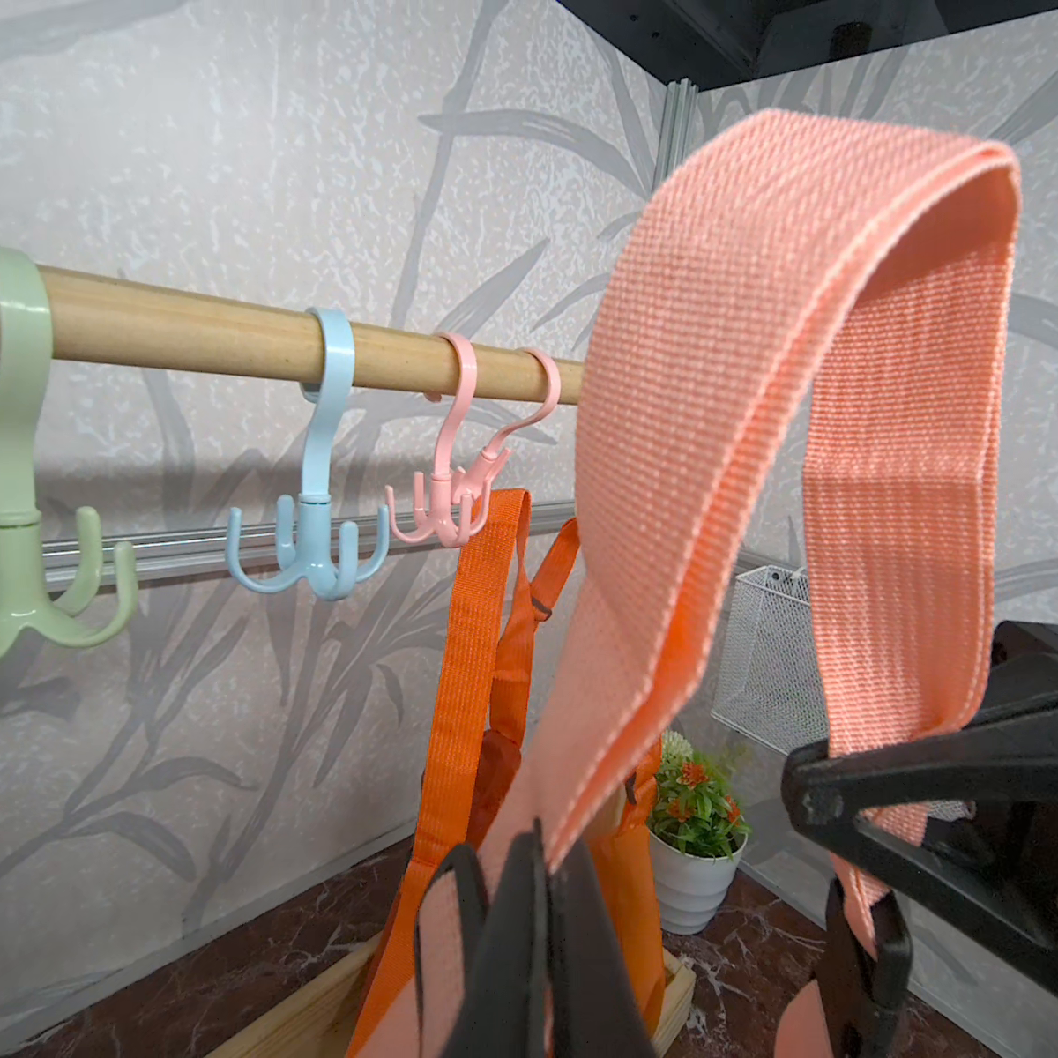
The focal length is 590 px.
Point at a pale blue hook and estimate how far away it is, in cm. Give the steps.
Location: (304, 516)
Edge pixels: (303, 579), (334, 310)
Size in pixels = sqrt((334 - 303)^2 + (579 - 310)^2) = 271 px
Physical size: about 12.0 cm
Distance from the camera = focal length * physical size / size in pixels = 590 * 12.0 / 271 = 26.1 cm
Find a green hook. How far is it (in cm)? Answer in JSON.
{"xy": [22, 607], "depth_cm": 21.1}
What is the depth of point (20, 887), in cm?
50.2
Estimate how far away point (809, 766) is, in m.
0.153
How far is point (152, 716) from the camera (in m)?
0.548
